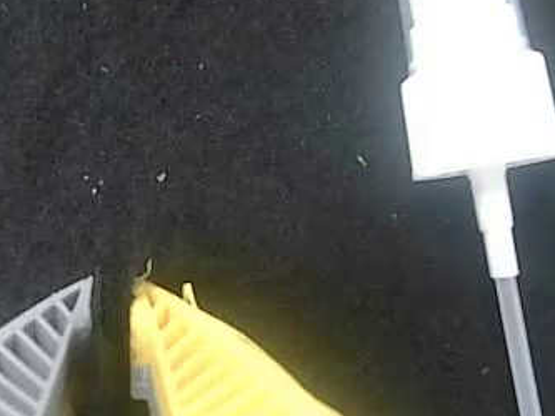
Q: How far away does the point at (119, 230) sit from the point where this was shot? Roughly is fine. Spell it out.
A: Five inches
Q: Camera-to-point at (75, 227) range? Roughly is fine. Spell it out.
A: Five inches
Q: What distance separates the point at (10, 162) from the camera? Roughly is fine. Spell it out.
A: Five inches
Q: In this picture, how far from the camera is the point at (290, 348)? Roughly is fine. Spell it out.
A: Five inches
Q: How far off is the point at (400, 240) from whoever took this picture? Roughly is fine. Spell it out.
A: Five inches
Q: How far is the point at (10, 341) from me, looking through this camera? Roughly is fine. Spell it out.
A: Four inches
